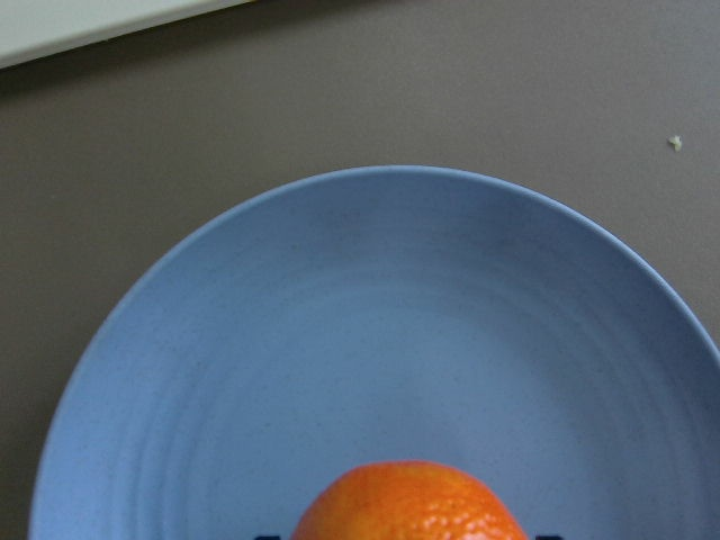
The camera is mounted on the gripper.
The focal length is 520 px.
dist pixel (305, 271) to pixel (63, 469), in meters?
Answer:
0.098 meters.
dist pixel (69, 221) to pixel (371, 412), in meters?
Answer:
0.140 meters.
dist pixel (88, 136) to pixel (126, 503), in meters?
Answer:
0.142 meters.
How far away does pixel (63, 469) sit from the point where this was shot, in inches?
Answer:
6.3 inches.
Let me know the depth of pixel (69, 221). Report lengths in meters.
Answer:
0.205 meters.
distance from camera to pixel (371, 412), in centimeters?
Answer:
18.8 centimeters.
